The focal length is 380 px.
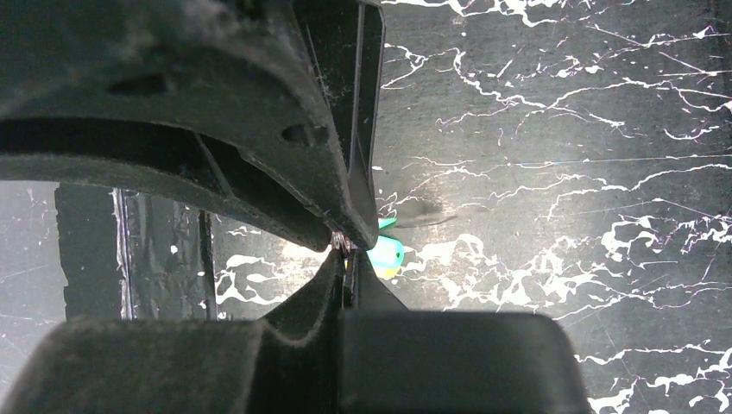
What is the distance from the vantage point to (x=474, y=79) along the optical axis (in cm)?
28.7

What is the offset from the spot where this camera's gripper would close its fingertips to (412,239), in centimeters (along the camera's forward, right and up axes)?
(14.5, 4.3, -0.5)

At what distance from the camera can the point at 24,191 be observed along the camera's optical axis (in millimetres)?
304

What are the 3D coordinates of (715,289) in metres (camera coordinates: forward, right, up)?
(0.287, 0.270, -0.061)

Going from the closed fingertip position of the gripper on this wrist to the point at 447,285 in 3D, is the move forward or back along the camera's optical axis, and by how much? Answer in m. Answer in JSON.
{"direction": "forward", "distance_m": 0.145}

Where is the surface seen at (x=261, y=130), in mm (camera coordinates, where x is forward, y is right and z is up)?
(63, -18, 14)

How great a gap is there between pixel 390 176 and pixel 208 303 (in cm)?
18.1

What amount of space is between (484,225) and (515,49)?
0.450 ft

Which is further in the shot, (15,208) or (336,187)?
(15,208)

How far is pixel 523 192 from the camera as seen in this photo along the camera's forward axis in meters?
0.289

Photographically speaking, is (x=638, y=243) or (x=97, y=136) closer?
(x=97, y=136)

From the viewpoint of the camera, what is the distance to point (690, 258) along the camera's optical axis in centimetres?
28.7

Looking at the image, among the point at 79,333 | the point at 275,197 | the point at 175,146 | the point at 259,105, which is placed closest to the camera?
the point at 79,333

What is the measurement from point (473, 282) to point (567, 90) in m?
0.164

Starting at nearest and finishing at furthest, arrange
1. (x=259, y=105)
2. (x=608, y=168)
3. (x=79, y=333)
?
(x=79, y=333)
(x=259, y=105)
(x=608, y=168)

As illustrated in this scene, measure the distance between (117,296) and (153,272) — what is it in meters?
0.035

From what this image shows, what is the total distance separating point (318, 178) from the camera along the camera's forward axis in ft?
0.282

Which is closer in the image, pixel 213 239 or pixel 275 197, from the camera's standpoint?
pixel 275 197

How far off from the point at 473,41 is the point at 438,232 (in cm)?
14.9

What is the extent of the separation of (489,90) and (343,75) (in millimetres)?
220

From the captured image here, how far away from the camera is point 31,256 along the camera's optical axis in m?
0.307

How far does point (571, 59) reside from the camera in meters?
0.284

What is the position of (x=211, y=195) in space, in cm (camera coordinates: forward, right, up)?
(8.9, -3.7, 0.4)

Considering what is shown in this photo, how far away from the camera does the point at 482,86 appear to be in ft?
0.942

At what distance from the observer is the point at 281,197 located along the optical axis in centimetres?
10.9

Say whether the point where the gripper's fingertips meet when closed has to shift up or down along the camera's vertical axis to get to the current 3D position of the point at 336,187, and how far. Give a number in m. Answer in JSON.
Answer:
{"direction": "up", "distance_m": 0.023}

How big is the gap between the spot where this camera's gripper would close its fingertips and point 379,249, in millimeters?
141
